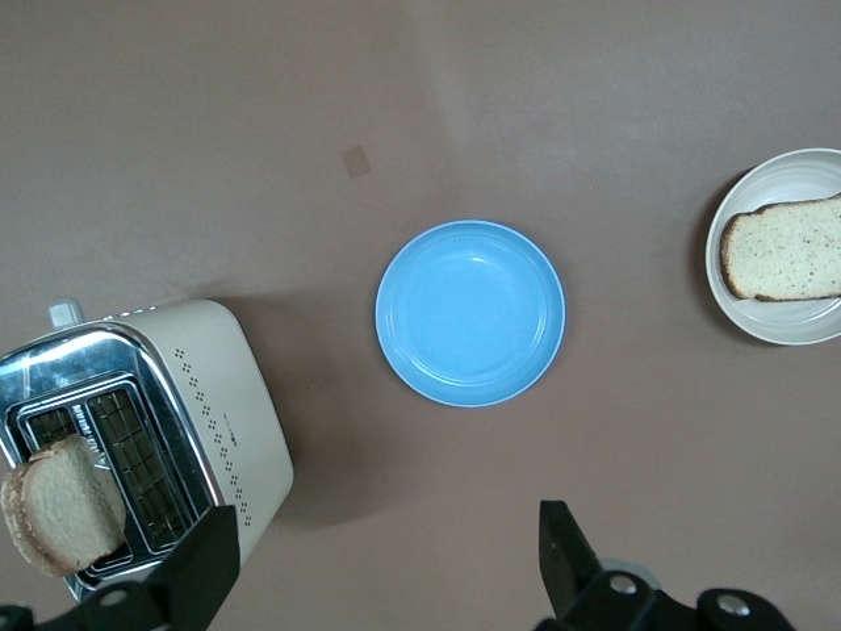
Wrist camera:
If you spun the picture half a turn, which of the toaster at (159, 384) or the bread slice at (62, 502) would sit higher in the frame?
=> the bread slice
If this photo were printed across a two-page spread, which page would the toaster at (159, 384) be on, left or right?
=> left
